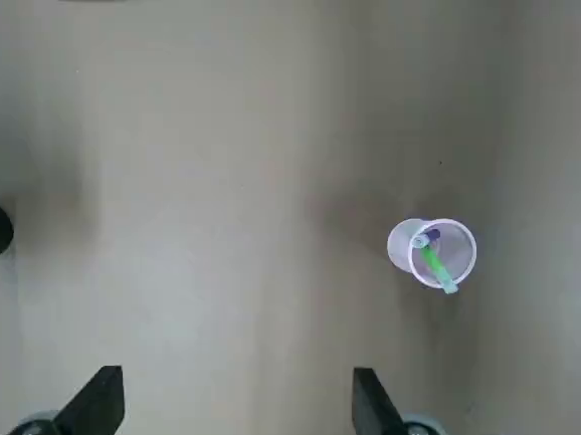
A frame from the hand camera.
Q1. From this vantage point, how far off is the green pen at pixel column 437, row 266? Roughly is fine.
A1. 51 cm

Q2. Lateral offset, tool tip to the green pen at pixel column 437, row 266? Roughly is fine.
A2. right 23 cm

